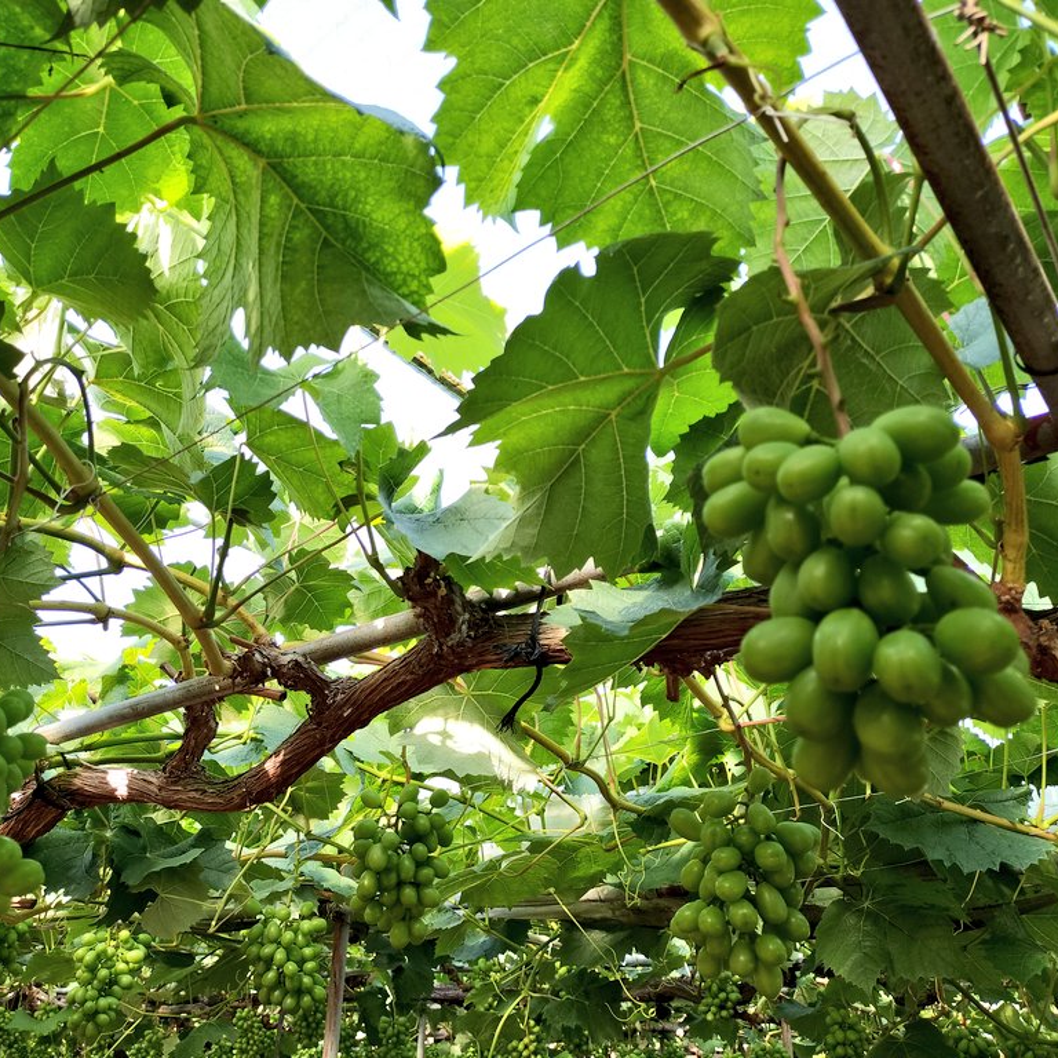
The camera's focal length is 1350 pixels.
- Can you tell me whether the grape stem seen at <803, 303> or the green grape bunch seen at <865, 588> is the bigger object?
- the green grape bunch
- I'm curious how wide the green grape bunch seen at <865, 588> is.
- approx. 0.099 meters
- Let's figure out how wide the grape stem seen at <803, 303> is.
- approx. 0.005 meters
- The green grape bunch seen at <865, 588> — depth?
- approx. 0.489 meters
